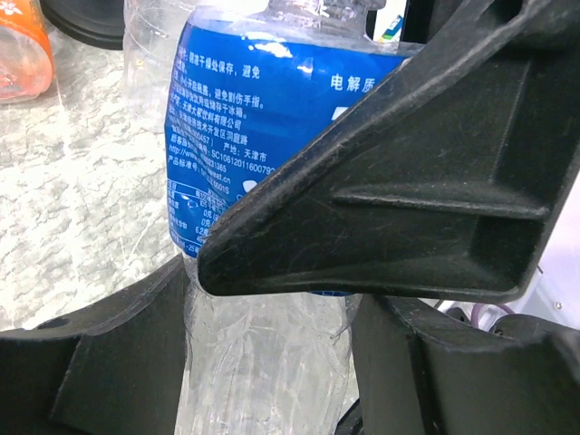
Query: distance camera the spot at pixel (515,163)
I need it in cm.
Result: About 8.0 cm
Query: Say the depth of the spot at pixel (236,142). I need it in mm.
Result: About 86 mm
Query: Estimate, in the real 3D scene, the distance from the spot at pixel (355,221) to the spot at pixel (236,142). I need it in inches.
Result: About 1.4 in
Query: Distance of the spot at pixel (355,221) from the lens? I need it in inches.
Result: About 3.1 in
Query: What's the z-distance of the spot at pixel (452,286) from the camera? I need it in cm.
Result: About 8.7 cm
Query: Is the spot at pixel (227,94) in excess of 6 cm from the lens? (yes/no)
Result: Yes
